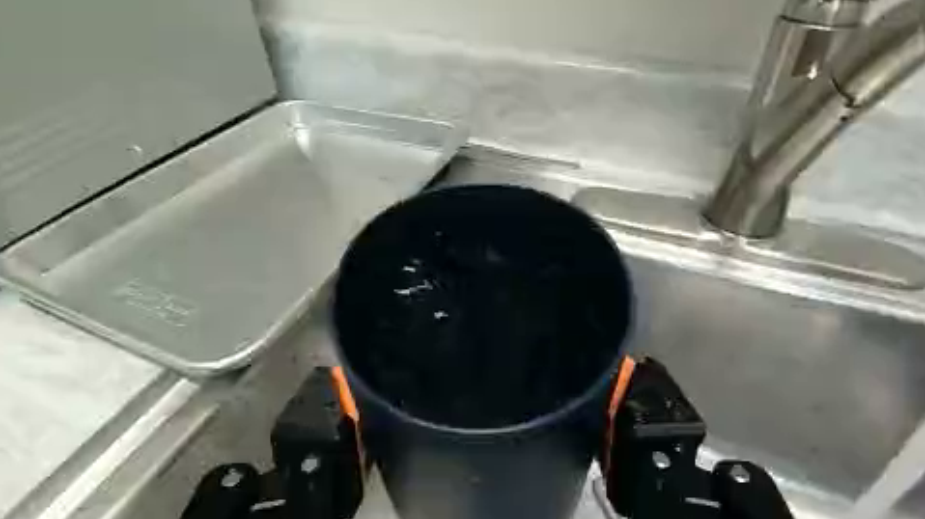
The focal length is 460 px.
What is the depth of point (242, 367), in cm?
26.8
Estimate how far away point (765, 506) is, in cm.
11.0
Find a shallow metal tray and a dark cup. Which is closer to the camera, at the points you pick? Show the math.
Shallow metal tray: at (190, 263), depth ≈ 35.4 cm
Dark cup: at (483, 311), depth ≈ 16.6 cm
Compare the depths: 16.6 < 35.4
Answer: dark cup
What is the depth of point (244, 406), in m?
0.280
